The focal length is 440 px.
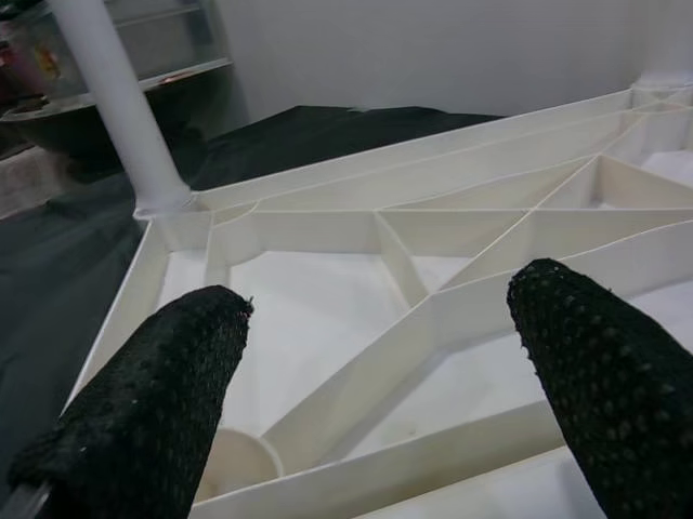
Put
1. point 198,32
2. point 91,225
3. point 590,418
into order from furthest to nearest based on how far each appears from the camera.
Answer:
point 198,32 → point 91,225 → point 590,418

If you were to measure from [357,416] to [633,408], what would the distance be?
126mm

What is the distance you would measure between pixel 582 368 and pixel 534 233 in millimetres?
185

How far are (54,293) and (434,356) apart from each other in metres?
0.29

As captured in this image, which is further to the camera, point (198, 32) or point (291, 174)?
point (198, 32)

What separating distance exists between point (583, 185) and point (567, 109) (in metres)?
0.12

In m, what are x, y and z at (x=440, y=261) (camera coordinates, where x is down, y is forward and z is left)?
(0.001, 0.272, -0.056)

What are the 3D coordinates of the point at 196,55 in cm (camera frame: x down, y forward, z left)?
(-37.2, 80.0, 27.8)

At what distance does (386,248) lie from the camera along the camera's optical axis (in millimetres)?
278

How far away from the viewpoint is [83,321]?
284 mm

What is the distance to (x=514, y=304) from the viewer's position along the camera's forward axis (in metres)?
0.10

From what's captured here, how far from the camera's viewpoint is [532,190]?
309 mm

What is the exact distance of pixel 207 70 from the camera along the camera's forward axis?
31.40 inches

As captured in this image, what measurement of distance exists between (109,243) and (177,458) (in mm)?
370

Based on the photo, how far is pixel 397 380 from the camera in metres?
0.19

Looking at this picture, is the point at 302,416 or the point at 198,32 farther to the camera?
the point at 198,32

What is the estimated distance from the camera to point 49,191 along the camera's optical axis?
940 millimetres

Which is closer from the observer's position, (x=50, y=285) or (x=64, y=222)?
(x=50, y=285)

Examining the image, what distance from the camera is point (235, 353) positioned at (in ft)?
0.31

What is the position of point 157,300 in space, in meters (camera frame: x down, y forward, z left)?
(0.026, 0.282, 0.122)

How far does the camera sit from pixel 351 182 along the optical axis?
35.6 cm

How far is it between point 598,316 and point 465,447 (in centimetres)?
8.3

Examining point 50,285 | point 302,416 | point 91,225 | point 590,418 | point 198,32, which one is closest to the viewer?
point 590,418
